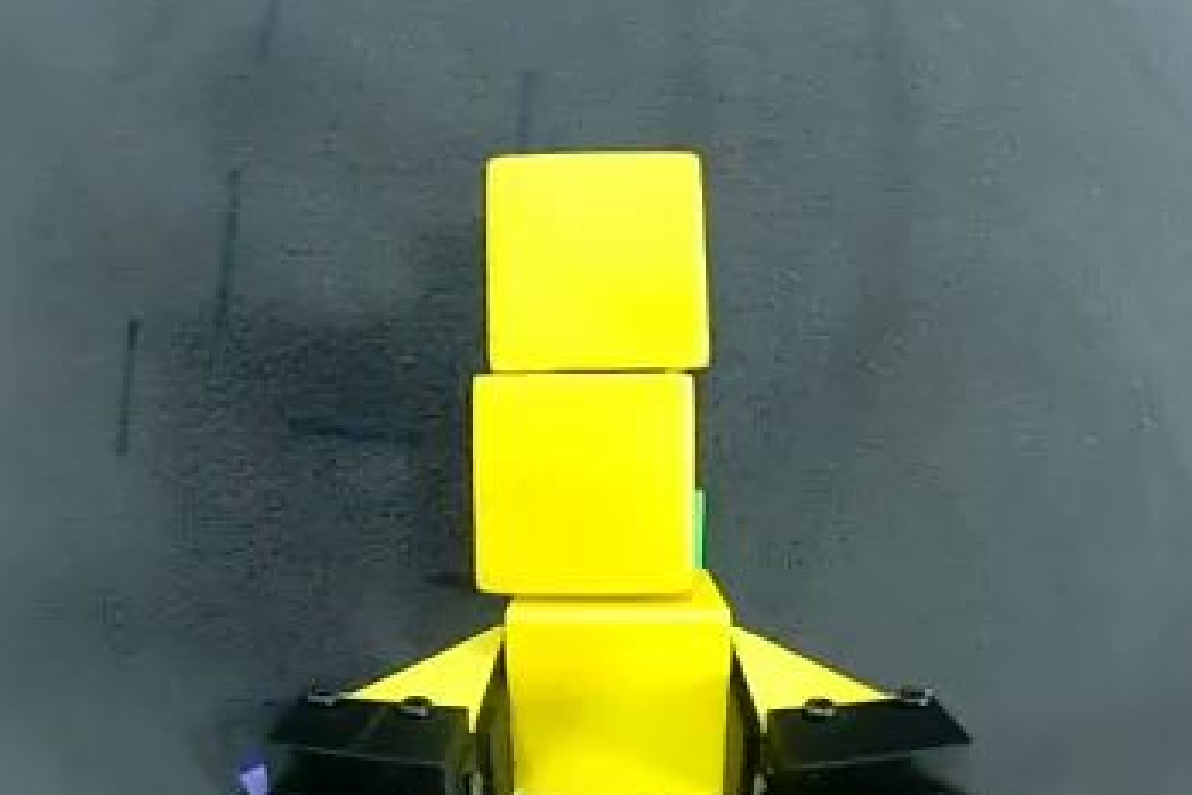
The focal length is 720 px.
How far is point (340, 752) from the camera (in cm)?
6.8
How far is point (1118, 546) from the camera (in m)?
0.190
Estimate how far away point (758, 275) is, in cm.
19.0
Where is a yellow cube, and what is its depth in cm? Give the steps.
Position in the image: (594, 238)
Edge pixels: (487, 264), (702, 259)
Size in the image = sqrt((702 - 487)^2 + (264 - 259)^2) = 215 px
Real size: about 3.0 cm
Depth = focal length * real size / size in the image = 720 * 3.0 / 215 = 10.0 cm
